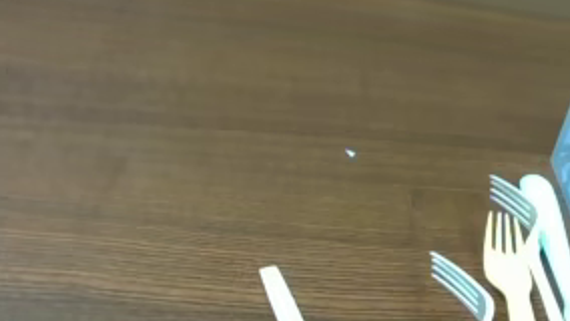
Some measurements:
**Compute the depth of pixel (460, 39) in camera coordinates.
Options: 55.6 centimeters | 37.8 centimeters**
55.6 centimeters

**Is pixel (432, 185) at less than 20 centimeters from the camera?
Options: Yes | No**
No

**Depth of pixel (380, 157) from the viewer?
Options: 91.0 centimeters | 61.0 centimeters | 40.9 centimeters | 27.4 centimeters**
40.9 centimeters

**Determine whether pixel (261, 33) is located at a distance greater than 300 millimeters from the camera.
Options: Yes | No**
Yes

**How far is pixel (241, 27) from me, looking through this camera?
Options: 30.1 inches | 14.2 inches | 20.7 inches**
20.7 inches

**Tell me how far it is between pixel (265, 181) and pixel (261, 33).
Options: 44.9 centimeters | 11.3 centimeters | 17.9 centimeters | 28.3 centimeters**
17.9 centimeters

